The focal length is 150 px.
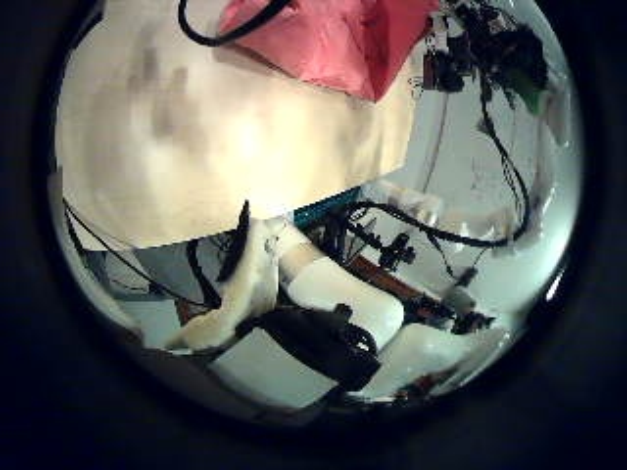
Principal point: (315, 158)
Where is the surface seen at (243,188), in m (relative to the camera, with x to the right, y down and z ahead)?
(-0.112, 0.047, 0.215)

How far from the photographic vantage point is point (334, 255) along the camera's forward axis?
604 millimetres

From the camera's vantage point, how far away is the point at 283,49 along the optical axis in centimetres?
15.4

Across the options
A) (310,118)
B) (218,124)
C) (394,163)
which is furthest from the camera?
(394,163)

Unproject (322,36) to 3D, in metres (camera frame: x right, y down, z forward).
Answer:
(0.010, -0.189, 0.187)

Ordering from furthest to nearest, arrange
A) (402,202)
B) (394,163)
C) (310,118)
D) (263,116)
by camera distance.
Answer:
(394,163), (402,202), (310,118), (263,116)

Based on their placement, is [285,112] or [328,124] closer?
[285,112]

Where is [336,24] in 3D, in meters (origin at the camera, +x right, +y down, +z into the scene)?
(0.036, -0.240, 0.204)

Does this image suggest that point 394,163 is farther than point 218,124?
Yes

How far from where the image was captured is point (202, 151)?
0.16 metres

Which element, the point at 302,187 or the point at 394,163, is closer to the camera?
the point at 302,187

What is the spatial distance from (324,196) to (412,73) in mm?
726

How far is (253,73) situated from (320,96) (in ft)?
0.42

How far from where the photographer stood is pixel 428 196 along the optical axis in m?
0.43

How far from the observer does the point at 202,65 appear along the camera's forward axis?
0.13m

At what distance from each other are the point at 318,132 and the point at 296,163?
7.4 centimetres

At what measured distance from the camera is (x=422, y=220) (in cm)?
40.4

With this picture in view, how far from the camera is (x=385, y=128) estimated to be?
49.3 centimetres

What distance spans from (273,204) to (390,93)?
50.5 cm

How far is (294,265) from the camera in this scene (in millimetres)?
194

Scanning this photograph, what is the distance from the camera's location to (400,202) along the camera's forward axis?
0.47 metres

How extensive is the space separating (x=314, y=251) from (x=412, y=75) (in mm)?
833

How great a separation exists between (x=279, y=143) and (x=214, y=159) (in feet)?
0.33
